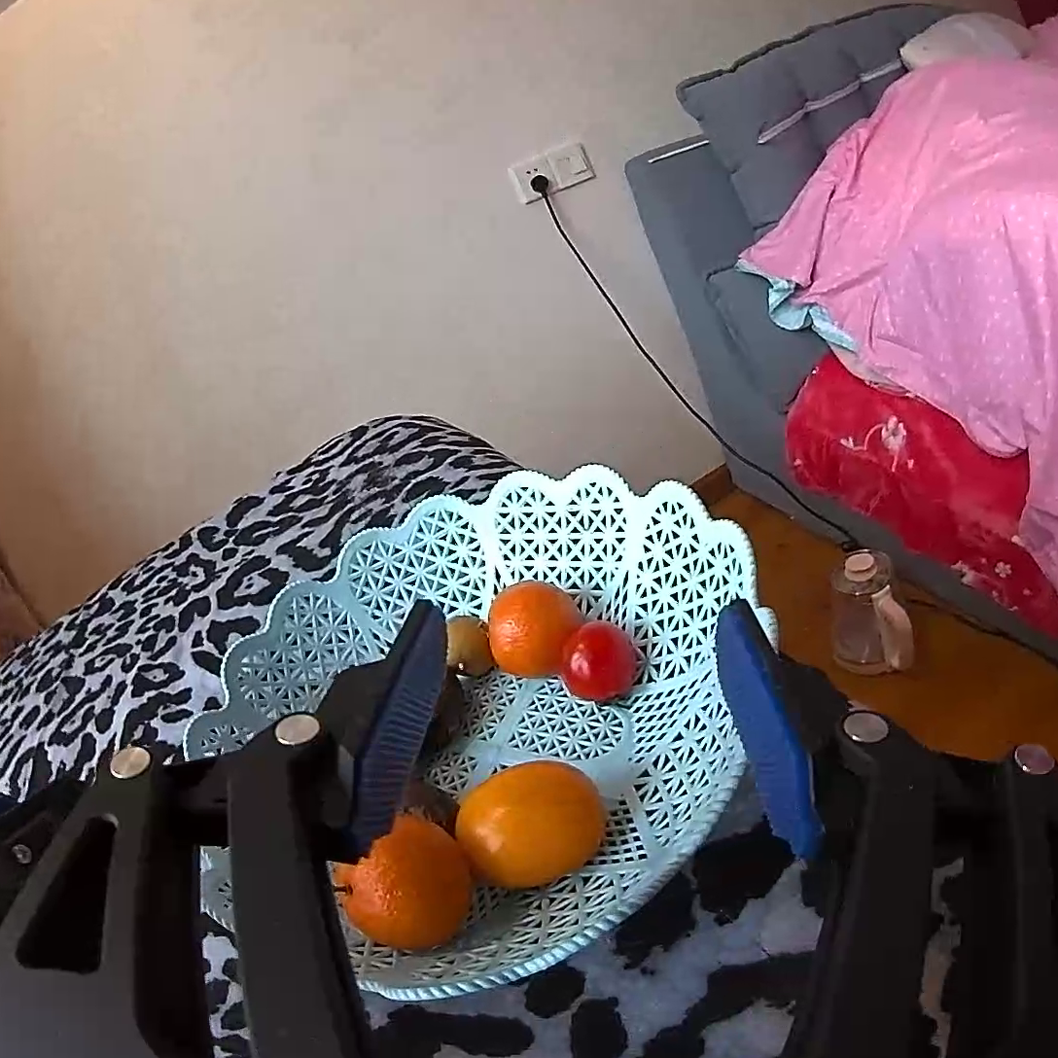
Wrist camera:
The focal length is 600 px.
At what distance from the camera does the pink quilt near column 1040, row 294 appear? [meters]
~0.549 m
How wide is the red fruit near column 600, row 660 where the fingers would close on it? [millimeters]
~28 mm
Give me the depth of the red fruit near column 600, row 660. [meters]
~0.201 m
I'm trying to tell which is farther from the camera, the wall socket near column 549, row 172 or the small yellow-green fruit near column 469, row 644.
the wall socket
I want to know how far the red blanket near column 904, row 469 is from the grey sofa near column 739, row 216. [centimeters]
~66.3 cm
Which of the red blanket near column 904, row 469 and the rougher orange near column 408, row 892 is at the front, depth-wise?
the rougher orange
